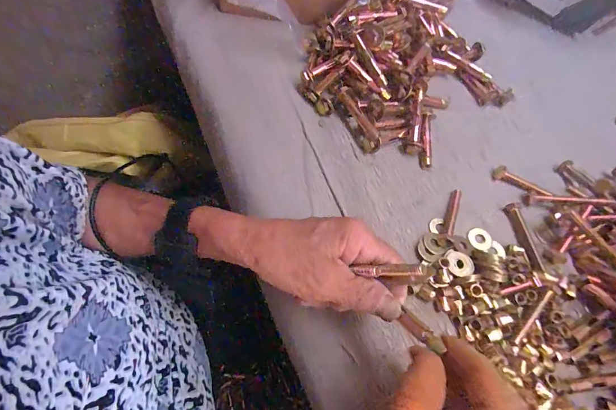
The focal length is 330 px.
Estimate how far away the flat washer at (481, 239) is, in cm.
29.5
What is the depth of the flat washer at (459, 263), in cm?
27.3
